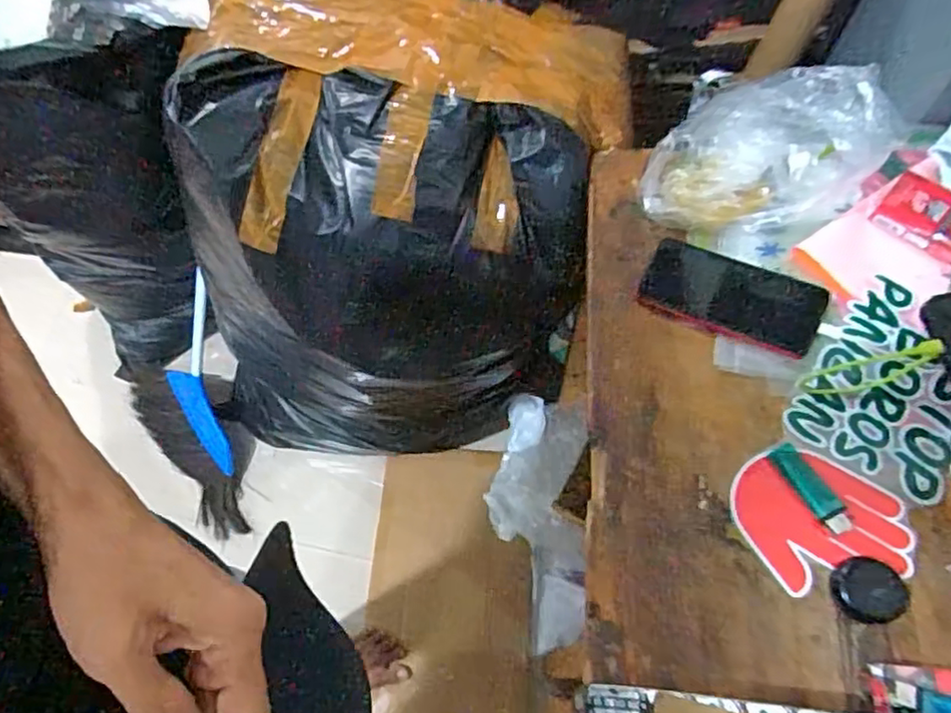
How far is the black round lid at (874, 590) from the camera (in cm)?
49.1
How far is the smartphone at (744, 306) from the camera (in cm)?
60.4
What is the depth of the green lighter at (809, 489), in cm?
52.7
